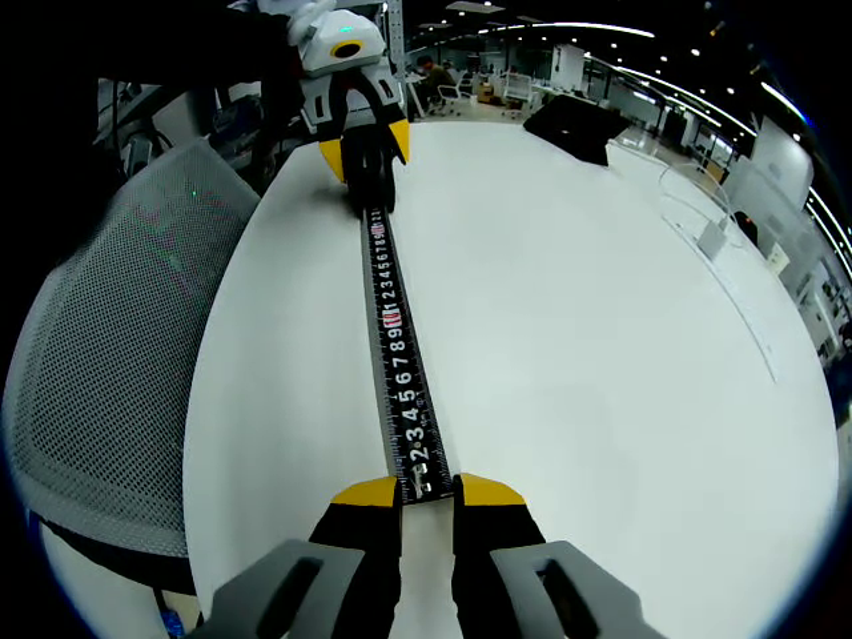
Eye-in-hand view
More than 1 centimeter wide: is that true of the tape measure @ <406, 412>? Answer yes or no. Yes
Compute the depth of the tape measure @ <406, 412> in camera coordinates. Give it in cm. The tape measure @ <406, 412> is at a depth of 13.6 centimeters.
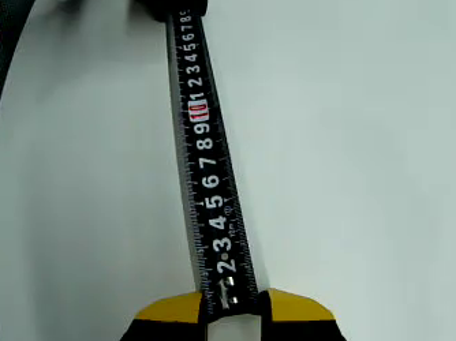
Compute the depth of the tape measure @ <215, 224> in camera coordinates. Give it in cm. The tape measure @ <215, 224> is at a depth of 11.7 centimeters.
